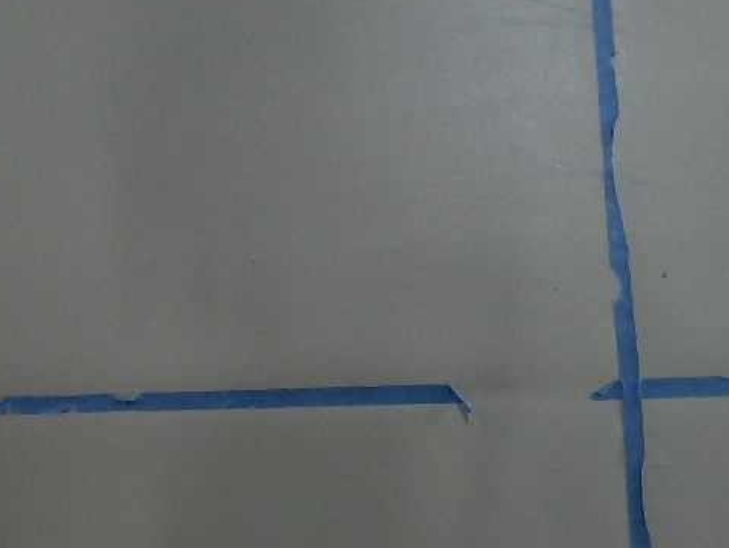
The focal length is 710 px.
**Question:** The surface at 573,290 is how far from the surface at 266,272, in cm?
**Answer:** 16.3 cm

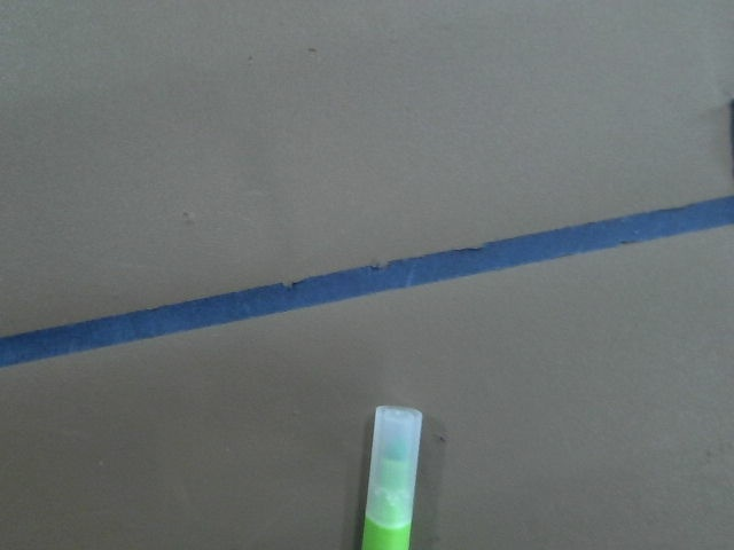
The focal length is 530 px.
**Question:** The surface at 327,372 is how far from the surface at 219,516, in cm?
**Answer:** 6.1 cm

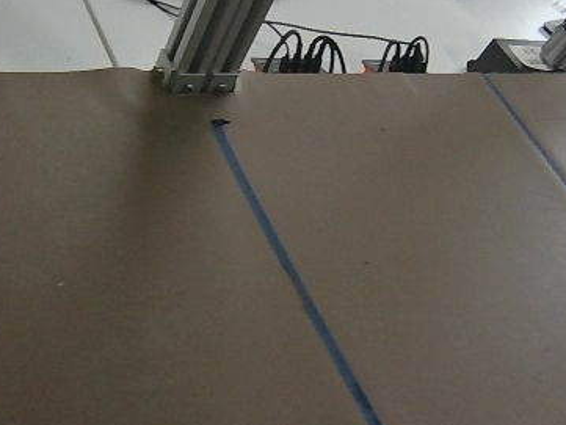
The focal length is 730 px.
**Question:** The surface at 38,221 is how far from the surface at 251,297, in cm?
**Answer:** 15.4 cm

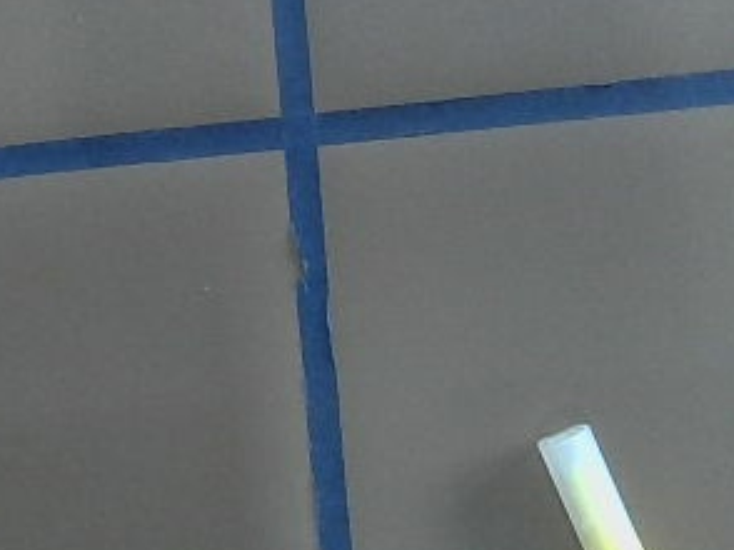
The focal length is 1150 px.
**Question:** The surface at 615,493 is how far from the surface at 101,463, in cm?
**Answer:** 15.3 cm

